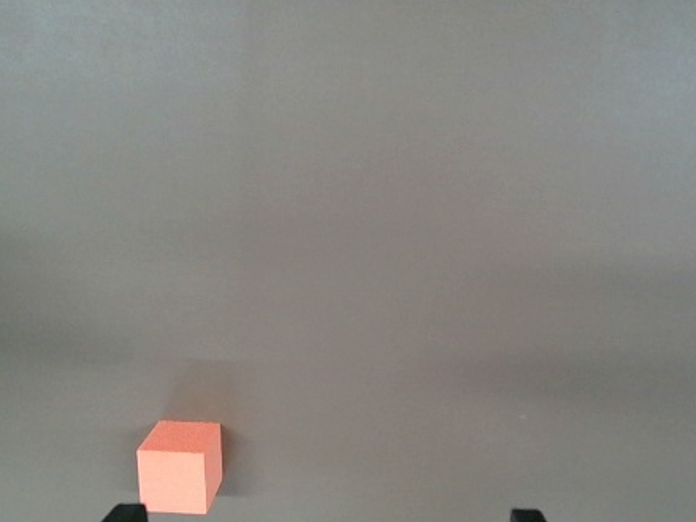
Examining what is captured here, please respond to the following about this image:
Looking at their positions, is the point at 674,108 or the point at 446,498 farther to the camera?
the point at 446,498

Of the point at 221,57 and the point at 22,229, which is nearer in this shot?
the point at 221,57

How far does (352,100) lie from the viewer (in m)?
0.522

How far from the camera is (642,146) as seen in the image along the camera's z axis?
521 millimetres

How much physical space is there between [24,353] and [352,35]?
419mm

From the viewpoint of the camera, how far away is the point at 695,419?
22.69 inches

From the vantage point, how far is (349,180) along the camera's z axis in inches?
21.18

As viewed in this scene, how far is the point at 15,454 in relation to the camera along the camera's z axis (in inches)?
24.15

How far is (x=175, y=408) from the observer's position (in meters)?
0.596

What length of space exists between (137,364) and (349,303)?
0.693 ft

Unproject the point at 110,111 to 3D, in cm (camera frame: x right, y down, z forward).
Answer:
(-20.0, -12.5, 53.3)

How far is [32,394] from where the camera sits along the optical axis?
1.959 ft

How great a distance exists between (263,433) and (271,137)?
283mm

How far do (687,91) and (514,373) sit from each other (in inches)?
11.32

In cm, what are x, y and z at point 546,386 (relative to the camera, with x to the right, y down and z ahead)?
(19.0, 12.0, 57.5)

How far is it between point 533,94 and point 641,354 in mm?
263

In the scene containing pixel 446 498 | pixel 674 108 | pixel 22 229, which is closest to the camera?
pixel 674 108

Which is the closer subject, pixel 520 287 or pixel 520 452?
pixel 520 287

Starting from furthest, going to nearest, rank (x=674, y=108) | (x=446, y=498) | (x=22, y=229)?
1. (x=446, y=498)
2. (x=22, y=229)
3. (x=674, y=108)

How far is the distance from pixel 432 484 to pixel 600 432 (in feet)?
0.572

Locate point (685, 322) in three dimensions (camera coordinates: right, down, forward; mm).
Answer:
(315, 58, 555)

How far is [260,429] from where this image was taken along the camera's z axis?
59.7 cm

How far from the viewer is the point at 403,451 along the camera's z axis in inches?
23.48
